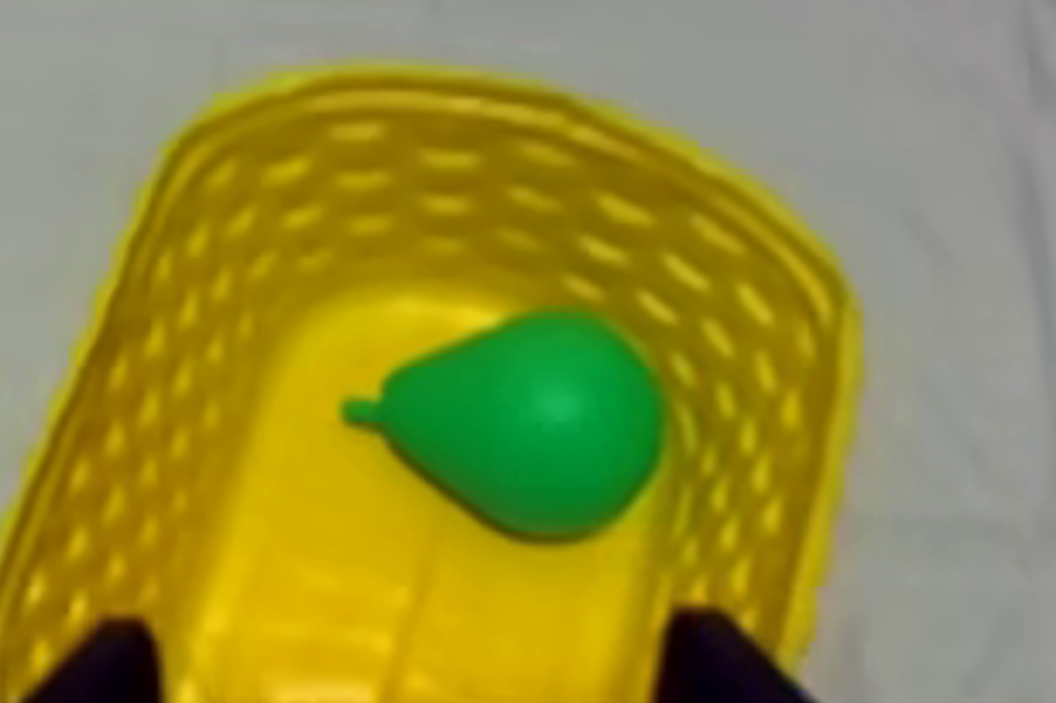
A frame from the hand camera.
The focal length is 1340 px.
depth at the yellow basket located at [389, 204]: 0.37 meters
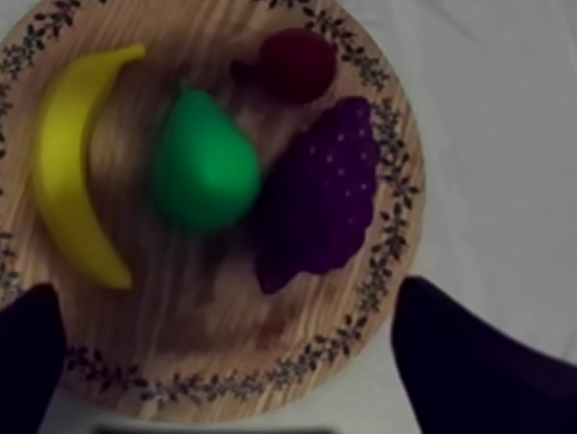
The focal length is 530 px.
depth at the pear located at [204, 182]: 0.27 meters
